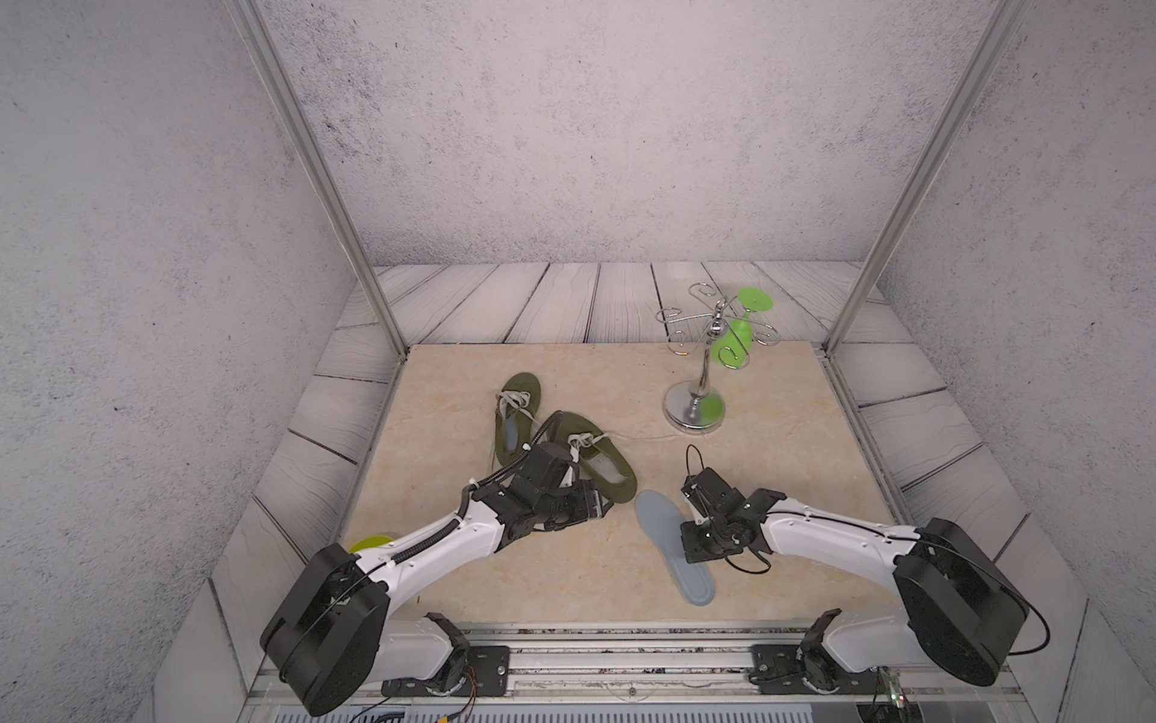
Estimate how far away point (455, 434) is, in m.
1.058
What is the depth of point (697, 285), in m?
0.954
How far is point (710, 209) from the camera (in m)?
0.983
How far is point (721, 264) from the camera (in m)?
1.088
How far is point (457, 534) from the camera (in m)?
0.540
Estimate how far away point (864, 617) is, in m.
0.591
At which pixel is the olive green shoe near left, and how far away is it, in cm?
(516, 404), 102.4 cm
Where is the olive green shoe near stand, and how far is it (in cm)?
(592, 449), 95.3 cm
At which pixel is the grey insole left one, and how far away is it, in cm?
(661, 520), 92.2 cm
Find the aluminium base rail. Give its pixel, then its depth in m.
(610, 664), 0.761 m
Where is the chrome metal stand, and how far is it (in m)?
(698, 405), 1.078 m
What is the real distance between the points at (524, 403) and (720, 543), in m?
0.509
